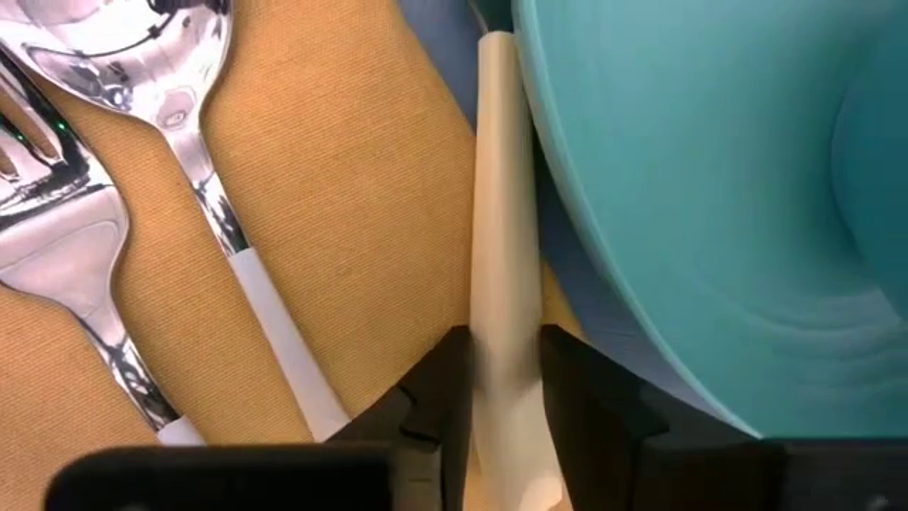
Before approaching the fork, the arm must first move 84 mm to the left and 33 mm up.
The left-right offset of the napkin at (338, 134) with respect to the end effector is 36 mm to the left.
The horizontal offset in the image from the tool tip to the spoon at (134, 54) is 71 mm to the left.
Looking down the gripper's axis, the fingertips are behind the plate at (688, 90) by 29 mm.
